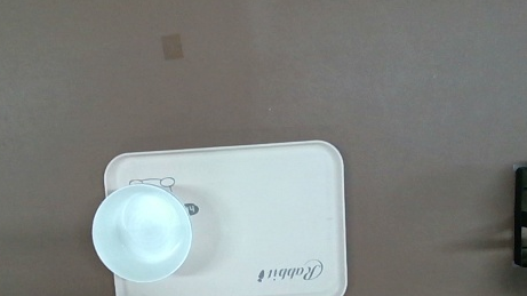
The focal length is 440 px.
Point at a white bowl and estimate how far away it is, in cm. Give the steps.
Pixel: (141, 230)
Opposite edges: (92, 233), (191, 233)
Size in pixels = 191 - 92 = 99 px
Physical size ≈ 11.9 cm
Depth = focal length · physical size / size in pixels = 440 · 11.9 / 99 = 52.9 cm
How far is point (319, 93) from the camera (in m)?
0.559
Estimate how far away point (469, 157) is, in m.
0.566
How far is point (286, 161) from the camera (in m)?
0.569
